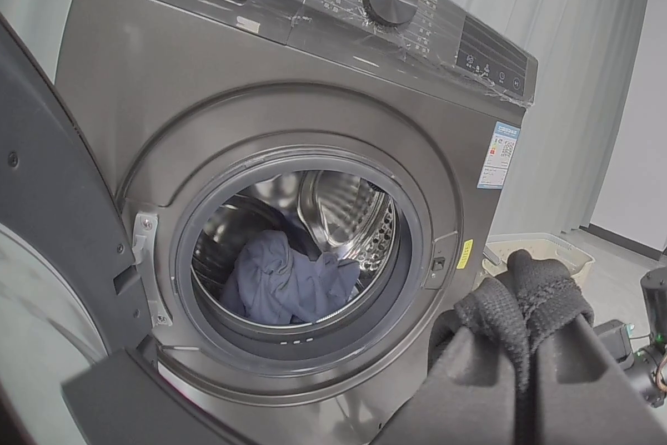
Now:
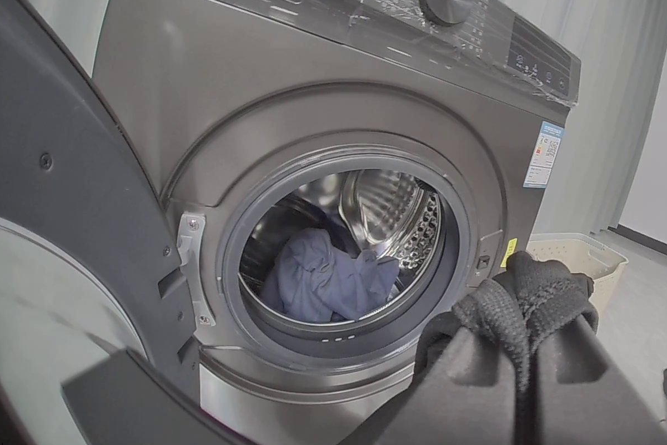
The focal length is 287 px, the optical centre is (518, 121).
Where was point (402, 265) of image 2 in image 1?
[363, 267]
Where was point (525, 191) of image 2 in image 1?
[480, 191]
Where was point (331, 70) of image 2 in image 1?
[274, 71]
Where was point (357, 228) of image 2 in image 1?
[317, 230]
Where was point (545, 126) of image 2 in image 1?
[499, 126]
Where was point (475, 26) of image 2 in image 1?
[422, 26]
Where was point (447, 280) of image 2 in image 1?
[402, 282]
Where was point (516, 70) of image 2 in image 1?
[465, 71]
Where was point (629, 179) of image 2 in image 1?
[600, 178]
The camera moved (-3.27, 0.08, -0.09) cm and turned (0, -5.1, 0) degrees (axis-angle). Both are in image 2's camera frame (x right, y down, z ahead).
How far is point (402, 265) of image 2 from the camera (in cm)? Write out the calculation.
Same point in image 1: (363, 267)
Lens distortion: too large to triangulate
Estimated depth: about 56.6 cm
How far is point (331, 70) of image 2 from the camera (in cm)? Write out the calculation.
Same point in image 1: (274, 71)
Lens distortion: too large to triangulate
Estimated depth: about 22.7 cm
